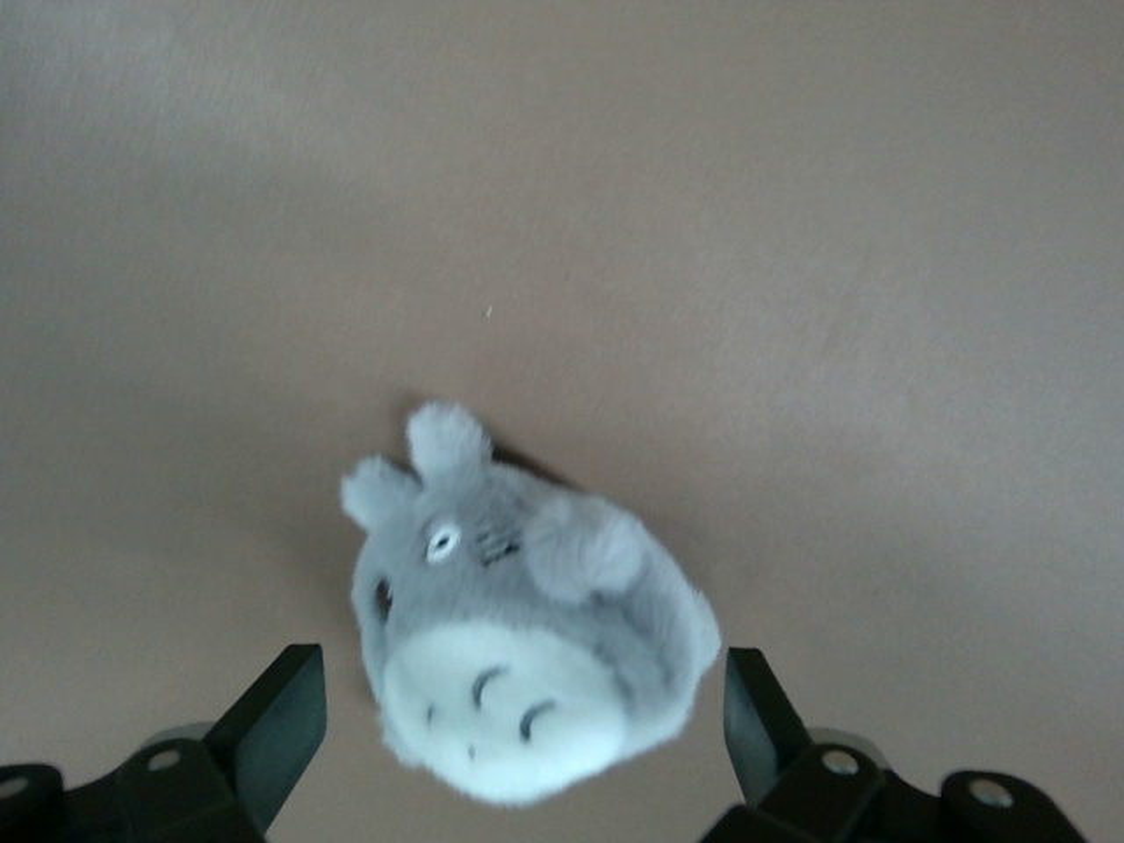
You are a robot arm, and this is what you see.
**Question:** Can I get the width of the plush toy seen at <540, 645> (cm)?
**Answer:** Probably around 9 centimetres.

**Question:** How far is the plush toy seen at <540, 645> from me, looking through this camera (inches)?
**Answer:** Roughly 6 inches.

